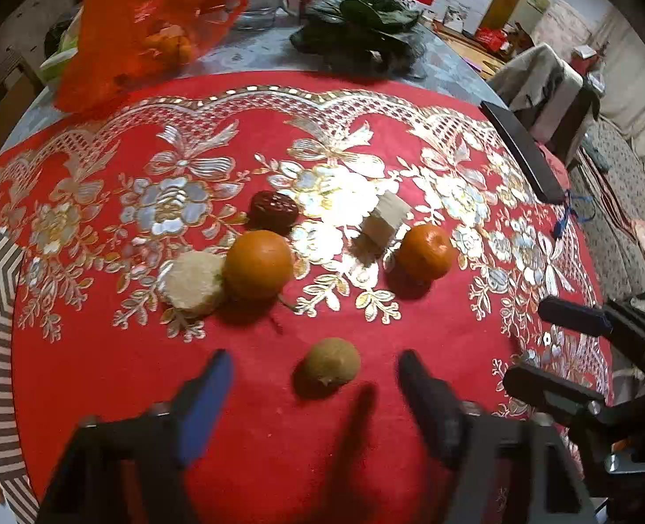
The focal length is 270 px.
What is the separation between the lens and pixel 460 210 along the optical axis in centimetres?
18.9

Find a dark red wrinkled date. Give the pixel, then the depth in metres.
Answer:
[274, 211], 0.145 metres

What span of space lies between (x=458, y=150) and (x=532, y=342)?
18.2 cm

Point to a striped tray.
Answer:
(3, 329)

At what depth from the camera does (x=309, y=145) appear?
18.7cm

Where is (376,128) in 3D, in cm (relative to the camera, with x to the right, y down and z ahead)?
(4.7, -11.5, 21.0)

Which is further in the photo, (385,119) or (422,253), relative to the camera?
(385,119)

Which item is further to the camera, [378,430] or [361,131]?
[361,131]

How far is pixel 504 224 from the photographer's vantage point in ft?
0.64

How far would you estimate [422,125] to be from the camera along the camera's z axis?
22.5cm

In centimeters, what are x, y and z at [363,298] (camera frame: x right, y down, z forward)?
(2.3, 2.0, 14.8)

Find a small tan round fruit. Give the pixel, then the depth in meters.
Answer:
(328, 366), 0.111 meters

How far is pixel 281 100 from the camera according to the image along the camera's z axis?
20.7cm

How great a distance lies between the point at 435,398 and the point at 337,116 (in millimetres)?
215

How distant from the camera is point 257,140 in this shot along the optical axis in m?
0.18

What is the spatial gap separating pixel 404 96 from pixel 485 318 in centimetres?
23.6

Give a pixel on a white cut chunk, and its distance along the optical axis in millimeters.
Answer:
(384, 223), 141 millimeters

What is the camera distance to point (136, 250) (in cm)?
13.6

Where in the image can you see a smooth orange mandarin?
(259,263)

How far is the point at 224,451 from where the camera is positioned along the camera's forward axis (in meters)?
0.10

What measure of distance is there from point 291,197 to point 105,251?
0.420 ft
